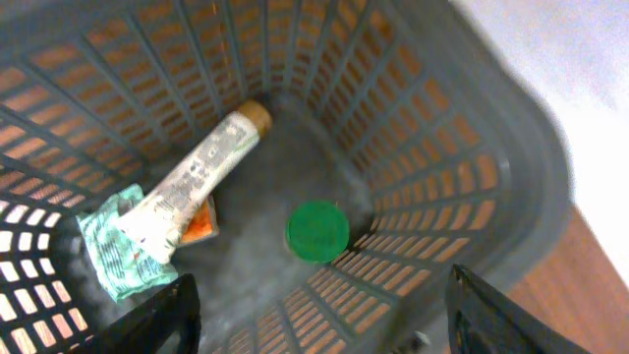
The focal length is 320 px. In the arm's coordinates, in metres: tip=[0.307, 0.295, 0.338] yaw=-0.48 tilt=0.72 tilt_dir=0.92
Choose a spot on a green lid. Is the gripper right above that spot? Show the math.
Green lid: pixel (319, 230)
Going straight down, the gripper lands at: (278, 266)
Offset right in the image ≈ 0.040 m
Offset up in the image ≈ 0.039 m
Image right, in the arm's axes = (cos(yaw), sin(yaw)) = (cos(-0.48), sin(-0.48)) = (0.887, -0.462)
Image up, in the arm's axes = (-sin(yaw), cos(yaw)) = (0.462, 0.887)
Move = offset right * image right + offset up * image up = 0.040 * (0.887, -0.462) + 0.039 * (0.462, 0.887) = (0.053, 0.016) m
Goal = tip + move = (0.307, 0.295) + (0.053, 0.016) = (0.360, 0.311) m
Length of the move = sqrt(0.053^2 + 0.016^2) = 0.055 m
Lined up (within 0.02 m)? 0.055 >= 0.02, so no
